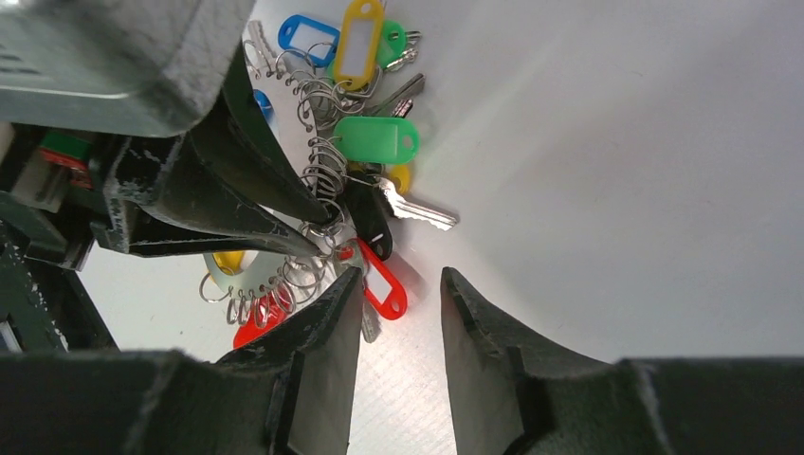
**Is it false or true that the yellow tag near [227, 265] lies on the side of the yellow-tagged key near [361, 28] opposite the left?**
false

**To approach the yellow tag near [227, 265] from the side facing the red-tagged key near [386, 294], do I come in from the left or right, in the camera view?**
right

